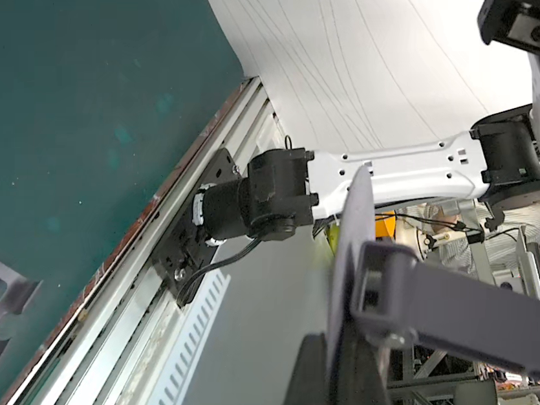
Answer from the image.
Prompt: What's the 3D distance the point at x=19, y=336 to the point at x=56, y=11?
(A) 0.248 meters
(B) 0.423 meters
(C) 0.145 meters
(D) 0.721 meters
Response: (A)

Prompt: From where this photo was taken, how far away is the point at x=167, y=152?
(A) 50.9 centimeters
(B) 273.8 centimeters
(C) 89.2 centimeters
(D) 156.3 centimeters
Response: (A)

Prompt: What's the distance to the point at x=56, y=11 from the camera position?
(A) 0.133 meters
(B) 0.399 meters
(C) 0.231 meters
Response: (B)

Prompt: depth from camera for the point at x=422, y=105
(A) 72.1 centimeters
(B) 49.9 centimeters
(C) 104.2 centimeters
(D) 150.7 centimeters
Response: (A)

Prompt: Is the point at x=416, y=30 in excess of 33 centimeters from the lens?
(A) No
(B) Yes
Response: (B)

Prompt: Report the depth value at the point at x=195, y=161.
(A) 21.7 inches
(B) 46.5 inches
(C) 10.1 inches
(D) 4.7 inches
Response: (A)

